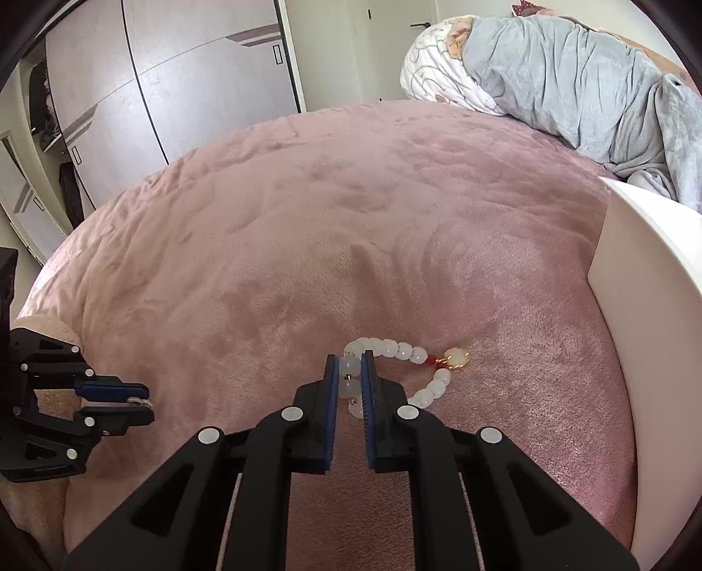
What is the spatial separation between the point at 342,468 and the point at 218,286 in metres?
0.19

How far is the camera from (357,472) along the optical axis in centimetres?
11.4

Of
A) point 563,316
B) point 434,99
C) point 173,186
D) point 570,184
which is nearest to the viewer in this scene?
point 563,316

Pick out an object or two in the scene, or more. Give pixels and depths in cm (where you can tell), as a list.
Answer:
- white bead bracelet [391,349]
- gold charm [456,358]: 15.2 cm
- white box [636,286]
- grey duvet [571,66]

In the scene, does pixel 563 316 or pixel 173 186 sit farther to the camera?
pixel 173 186

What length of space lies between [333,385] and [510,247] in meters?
0.21

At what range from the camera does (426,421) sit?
0.08m

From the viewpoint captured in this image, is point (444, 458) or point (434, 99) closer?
point (444, 458)

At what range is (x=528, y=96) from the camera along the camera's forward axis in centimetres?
43.9

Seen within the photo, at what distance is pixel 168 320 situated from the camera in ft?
0.68

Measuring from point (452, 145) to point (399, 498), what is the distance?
51.7 cm

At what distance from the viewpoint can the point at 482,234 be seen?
234mm

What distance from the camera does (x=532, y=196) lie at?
285 mm

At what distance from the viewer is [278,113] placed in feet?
4.60

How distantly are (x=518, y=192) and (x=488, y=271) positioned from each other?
194mm

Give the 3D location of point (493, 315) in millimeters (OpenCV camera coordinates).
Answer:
(100, 16, 170)

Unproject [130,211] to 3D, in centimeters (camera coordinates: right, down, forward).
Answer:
(-45.9, -16.8, 40.5)

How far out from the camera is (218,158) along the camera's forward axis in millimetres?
446
